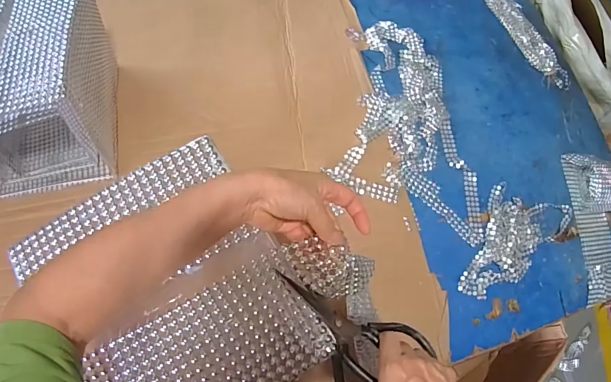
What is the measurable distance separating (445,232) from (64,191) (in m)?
0.67

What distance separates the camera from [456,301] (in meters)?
0.65

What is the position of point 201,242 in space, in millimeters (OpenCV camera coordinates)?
(-85, 42, 327)

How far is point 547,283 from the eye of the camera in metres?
0.68

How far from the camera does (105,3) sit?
29.37 inches

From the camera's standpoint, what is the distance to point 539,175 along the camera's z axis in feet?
2.50

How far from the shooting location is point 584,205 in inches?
28.96

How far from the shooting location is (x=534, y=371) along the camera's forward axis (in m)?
1.06

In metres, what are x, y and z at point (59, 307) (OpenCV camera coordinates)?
(-0.173, 0.081, 0.242)

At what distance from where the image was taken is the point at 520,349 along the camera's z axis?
113.0 cm

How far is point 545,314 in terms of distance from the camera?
2.178 feet

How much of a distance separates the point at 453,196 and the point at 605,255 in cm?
41.1

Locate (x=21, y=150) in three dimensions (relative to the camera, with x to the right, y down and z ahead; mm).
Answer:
(-513, -77, 611)

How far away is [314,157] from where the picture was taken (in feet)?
2.34
